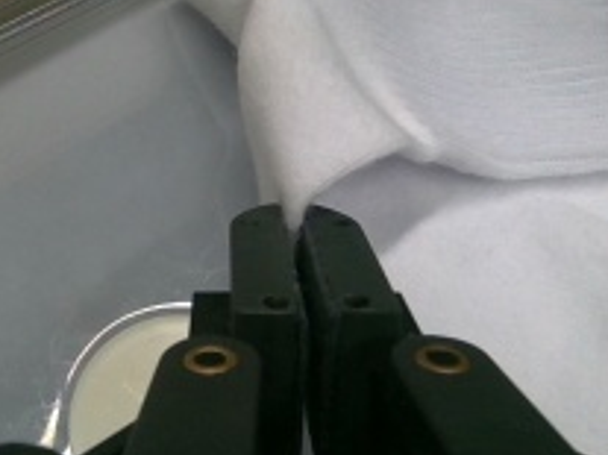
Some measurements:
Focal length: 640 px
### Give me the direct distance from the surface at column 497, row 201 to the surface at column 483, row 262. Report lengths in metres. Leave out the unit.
0.014

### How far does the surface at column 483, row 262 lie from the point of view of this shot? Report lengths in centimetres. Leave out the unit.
11.8

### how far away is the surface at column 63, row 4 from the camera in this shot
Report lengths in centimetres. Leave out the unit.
15.5

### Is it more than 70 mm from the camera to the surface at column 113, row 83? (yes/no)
Yes

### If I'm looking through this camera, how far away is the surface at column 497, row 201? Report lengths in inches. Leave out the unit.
4.9

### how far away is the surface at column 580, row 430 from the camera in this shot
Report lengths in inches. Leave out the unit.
4.2

